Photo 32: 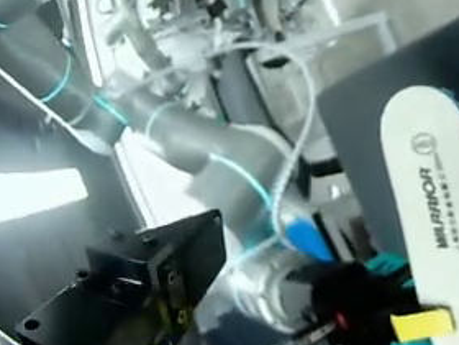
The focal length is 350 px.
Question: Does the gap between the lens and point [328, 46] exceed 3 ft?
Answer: yes

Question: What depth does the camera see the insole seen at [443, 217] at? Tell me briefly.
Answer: 0.5 ft, roughly.

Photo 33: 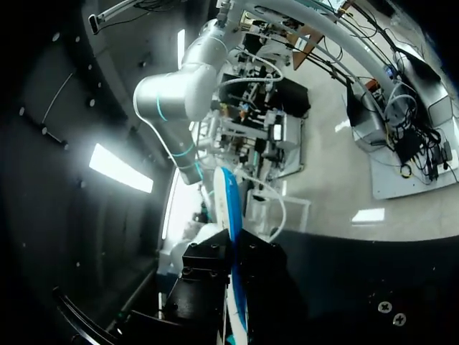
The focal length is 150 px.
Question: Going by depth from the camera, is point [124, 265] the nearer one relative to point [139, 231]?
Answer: yes

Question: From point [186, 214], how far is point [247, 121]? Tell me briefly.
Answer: Around 12.7 ft.

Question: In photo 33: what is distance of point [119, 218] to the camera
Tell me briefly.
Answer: Its depth is about 8.7 ft.

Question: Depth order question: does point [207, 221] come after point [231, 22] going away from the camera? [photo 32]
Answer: no

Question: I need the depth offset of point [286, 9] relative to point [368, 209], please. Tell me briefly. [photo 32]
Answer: Point [286, 9] is farther by 5.2 ft.

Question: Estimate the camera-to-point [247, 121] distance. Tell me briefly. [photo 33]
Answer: Close to 7.5 ft.

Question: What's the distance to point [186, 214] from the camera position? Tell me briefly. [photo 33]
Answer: Roughly 16.1 ft from the viewpoint.

